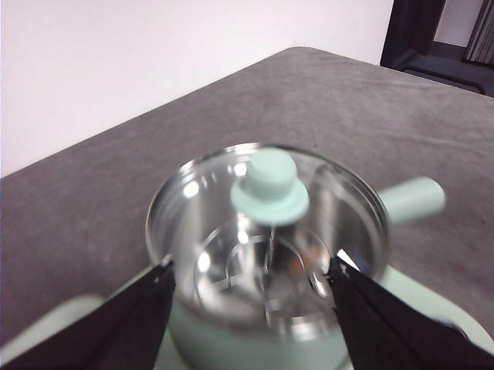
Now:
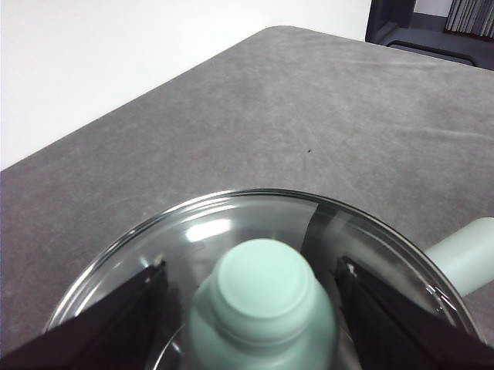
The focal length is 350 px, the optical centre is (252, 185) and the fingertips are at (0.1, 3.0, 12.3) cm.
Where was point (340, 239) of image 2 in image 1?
[329, 183]
